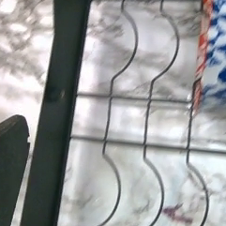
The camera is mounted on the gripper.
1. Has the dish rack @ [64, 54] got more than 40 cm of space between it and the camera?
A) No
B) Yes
A) No
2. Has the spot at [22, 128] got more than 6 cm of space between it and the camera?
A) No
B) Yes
B) Yes
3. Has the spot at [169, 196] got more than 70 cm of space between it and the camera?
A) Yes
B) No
B) No
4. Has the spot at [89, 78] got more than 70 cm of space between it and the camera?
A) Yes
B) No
B) No
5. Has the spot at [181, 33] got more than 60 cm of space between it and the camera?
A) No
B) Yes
A) No
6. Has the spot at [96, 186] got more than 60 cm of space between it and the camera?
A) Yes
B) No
B) No
